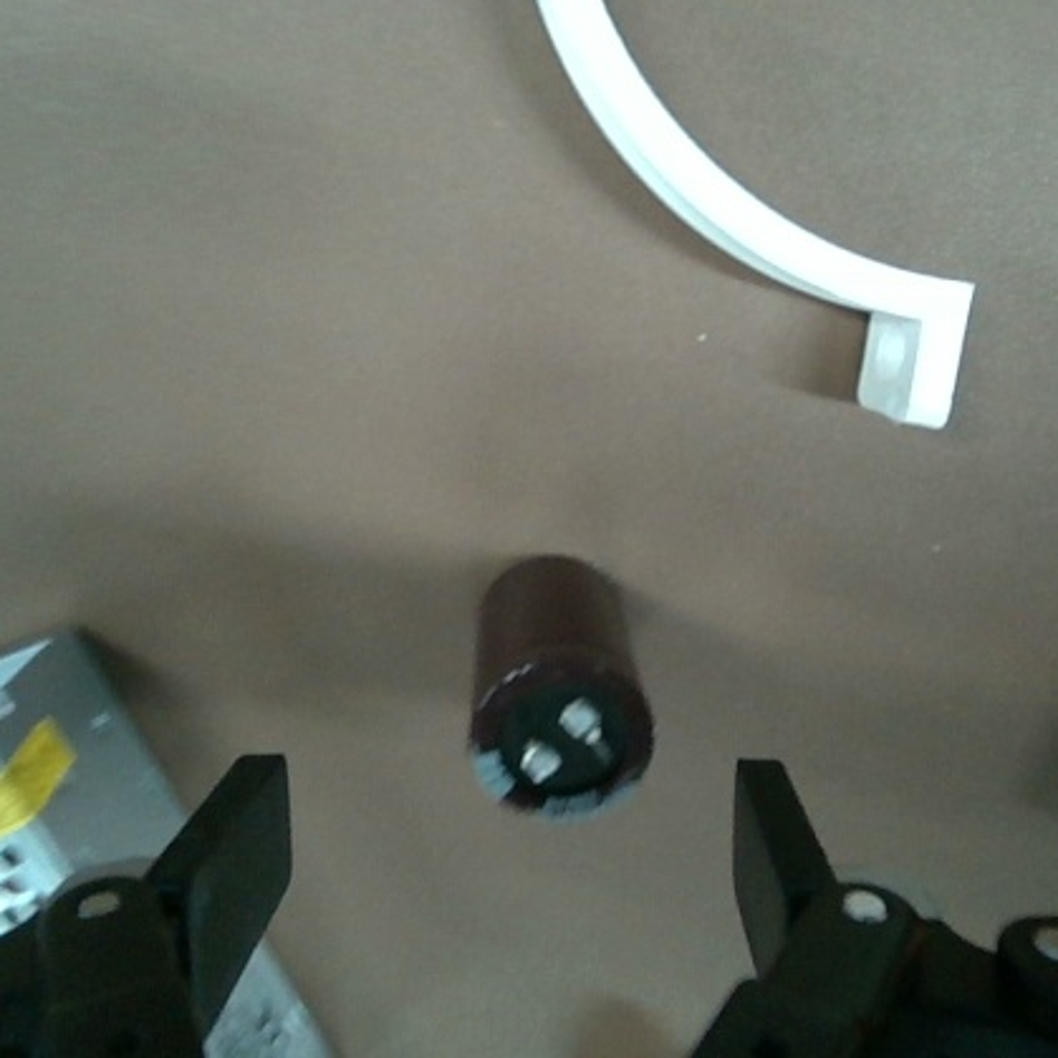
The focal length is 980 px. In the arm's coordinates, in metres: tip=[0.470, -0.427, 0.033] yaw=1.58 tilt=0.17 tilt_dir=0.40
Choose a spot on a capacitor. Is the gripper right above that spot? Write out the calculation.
Capacitor: at (564, 695)
Going straight down, the gripper lands at: (508, 710)
Gap right in the picture ≈ 0.009 m
Gap up in the picture ≈ 0.028 m
Picture right, in the arm's axes = (cos(yaw), sin(yaw)) = (cos(1.58), sin(1.58)) = (-0.009, 1.000)
Picture up, in the arm's axes = (-sin(yaw), cos(yaw)) = (-1.000, -0.009)
Move = gap right * picture right + gap up * picture up = 0.009 * (-0.009, 1.000) + 0.028 * (-1.000, -0.009) = (-0.028, 0.009) m
New position = tip + move = (0.470, -0.427) + (-0.028, 0.009) = (0.442, -0.418) m
Length of the move = sqrt((-0.028)^2 + 0.009^2) = 0.029 m
Lined up (within 0.02 m)? 0.029 >= 0.02, so no
